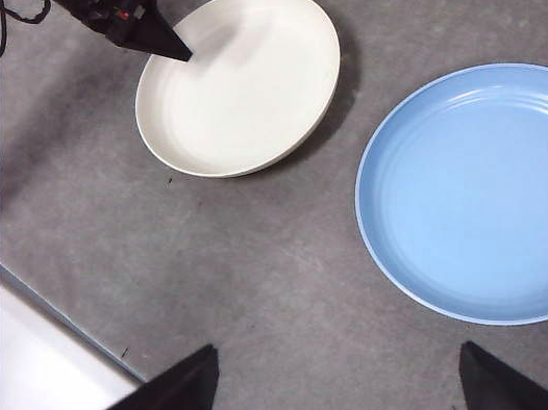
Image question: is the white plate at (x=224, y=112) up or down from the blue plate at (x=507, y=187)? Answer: up
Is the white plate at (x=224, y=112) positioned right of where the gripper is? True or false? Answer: False.
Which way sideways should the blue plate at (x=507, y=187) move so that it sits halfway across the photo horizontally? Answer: left
